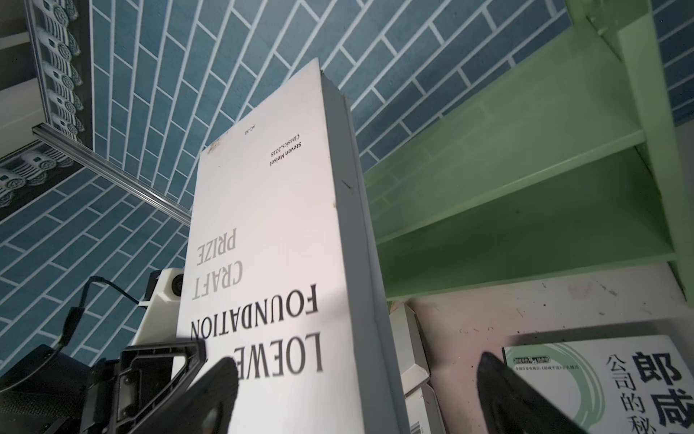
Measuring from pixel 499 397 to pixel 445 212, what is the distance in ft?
0.704

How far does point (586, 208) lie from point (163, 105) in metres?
0.812

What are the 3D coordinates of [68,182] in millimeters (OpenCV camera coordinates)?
(-790, -117, 680)

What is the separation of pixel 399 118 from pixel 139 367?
50.5 cm

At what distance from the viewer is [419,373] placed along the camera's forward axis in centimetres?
42.4

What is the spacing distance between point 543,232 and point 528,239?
0.019 m

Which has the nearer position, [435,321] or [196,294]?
[196,294]

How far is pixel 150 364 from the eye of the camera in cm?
19.2

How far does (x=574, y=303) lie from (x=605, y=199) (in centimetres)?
15.9

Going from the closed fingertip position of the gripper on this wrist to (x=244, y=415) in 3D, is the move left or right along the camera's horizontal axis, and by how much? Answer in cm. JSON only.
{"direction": "left", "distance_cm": 6.4}

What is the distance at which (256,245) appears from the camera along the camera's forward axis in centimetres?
18.1

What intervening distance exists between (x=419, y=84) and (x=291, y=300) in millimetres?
442

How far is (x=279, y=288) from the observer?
0.513ft

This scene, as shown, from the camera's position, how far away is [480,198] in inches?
9.65

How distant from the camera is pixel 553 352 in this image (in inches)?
12.90

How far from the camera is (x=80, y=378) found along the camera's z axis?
0.697ft

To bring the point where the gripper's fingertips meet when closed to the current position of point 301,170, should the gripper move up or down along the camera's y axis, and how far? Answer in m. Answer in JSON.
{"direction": "up", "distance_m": 0.089}

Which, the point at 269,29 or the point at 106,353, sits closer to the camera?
the point at 269,29

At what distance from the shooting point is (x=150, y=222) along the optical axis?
2.530 feet

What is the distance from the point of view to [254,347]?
0.154 m

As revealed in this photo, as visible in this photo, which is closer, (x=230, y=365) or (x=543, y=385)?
(x=230, y=365)

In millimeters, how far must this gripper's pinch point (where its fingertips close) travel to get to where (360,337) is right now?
32

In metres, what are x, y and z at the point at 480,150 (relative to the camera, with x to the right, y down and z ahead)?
(0.146, -0.081, 0.280)

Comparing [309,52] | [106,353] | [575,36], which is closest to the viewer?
[575,36]

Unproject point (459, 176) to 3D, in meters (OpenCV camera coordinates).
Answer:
(0.124, -0.055, 0.283)

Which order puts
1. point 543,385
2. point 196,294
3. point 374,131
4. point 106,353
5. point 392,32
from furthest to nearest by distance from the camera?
1. point 106,353
2. point 374,131
3. point 392,32
4. point 543,385
5. point 196,294

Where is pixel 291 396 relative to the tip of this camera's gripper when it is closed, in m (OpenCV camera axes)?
(-0.031, 0.033, 0.035)
